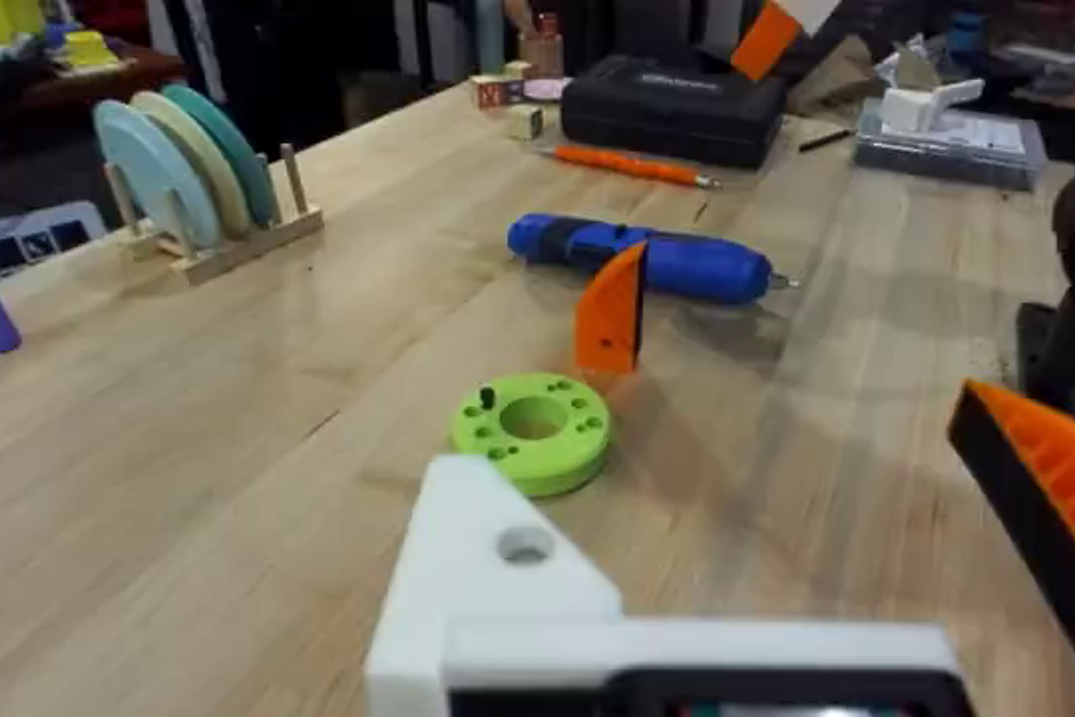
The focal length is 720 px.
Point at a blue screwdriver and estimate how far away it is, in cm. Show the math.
Pixel: (703, 267)
Edge pixels: (514, 225), (790, 286)
Apparent span = √((790 - 514)² + (286 - 225)²) = 283 px
Actual span ≈ 22.5 cm
Depth = focal length × actual span / apparent span = 720 × 22.5 / 283 = 57.2 cm
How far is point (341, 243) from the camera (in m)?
0.604
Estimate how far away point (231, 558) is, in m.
0.345
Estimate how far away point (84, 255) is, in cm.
56.7
